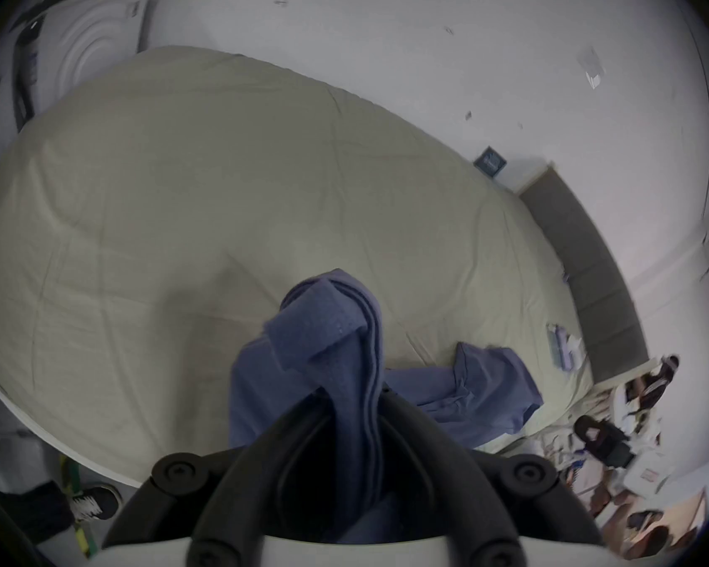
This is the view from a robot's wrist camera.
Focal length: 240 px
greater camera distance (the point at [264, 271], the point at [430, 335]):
the point at [430, 335]
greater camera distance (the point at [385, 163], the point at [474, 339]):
the point at [385, 163]
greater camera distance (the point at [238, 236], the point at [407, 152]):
the point at [407, 152]
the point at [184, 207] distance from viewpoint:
24.8 cm
